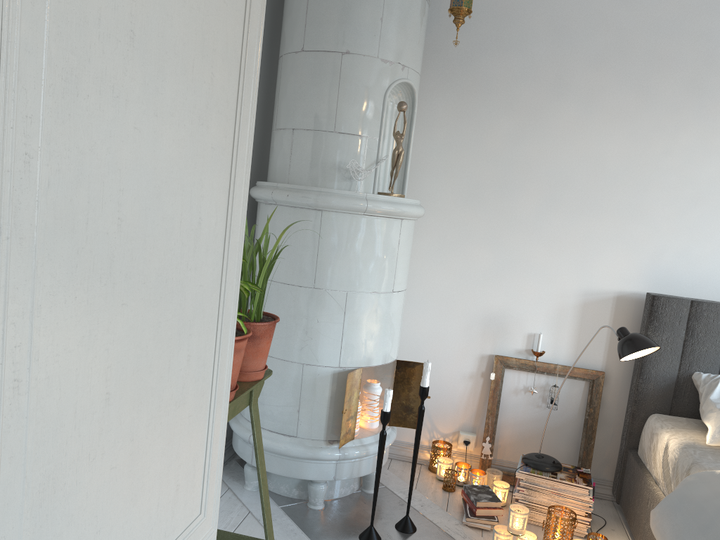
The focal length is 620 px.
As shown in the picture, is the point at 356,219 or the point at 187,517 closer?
the point at 187,517

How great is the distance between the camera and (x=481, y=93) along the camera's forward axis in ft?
9.97

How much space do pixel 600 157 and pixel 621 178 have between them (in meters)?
0.14

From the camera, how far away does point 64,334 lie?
544 mm

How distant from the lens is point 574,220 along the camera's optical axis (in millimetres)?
3013

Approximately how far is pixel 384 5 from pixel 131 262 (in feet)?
6.94

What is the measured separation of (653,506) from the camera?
8.06 feet

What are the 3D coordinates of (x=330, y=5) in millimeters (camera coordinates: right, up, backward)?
(-114, 1072, -2425)

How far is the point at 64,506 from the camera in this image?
0.58 m

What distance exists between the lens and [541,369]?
308 centimetres

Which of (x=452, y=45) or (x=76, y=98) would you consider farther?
(x=452, y=45)

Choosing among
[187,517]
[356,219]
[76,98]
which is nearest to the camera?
[76,98]

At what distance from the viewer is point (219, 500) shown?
958mm

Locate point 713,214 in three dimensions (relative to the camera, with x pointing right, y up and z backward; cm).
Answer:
(164, 31, -289)

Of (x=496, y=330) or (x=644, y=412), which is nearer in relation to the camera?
(x=644, y=412)

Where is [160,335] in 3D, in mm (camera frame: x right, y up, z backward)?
(-228, -61, -714)

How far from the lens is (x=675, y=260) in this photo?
2942 mm

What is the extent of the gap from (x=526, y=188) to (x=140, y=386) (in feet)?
8.67

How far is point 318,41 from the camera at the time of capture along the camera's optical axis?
245 centimetres

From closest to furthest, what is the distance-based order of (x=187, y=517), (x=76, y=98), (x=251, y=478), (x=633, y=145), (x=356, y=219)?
1. (x=76, y=98)
2. (x=187, y=517)
3. (x=356, y=219)
4. (x=251, y=478)
5. (x=633, y=145)

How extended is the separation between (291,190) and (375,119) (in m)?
0.44

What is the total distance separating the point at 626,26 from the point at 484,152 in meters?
0.85

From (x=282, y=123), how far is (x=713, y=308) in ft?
6.75
